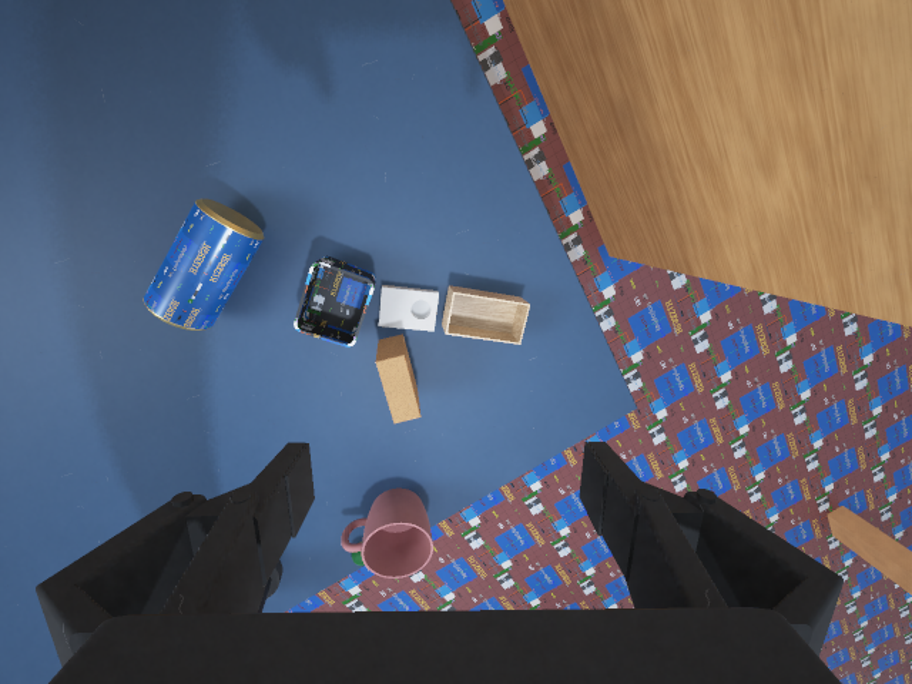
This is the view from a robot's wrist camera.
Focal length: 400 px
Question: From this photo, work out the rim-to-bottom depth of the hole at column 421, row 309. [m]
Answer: 0.01m

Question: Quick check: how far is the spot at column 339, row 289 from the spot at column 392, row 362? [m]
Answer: 0.11m

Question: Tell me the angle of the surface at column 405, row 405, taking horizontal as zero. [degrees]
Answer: 0 degrees

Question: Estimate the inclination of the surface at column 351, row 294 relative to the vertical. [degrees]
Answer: 90 degrees

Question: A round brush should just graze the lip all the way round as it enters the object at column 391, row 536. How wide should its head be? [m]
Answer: 0.09m

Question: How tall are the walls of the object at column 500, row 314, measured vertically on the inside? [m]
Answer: 0.04m

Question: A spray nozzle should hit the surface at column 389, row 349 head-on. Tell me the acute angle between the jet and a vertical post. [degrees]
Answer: 90 degrees

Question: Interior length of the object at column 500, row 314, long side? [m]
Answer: 0.09m

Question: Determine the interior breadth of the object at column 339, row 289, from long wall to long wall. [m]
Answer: 0.06m

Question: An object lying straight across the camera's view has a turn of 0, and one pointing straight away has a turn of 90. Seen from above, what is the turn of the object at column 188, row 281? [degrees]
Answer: 54 degrees

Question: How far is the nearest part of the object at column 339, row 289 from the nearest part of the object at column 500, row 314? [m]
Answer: 0.09m

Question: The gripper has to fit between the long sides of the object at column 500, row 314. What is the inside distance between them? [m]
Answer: 0.05m

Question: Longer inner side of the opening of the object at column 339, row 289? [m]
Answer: 0.07m

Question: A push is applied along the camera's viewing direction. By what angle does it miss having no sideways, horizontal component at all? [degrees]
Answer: 20 degrees

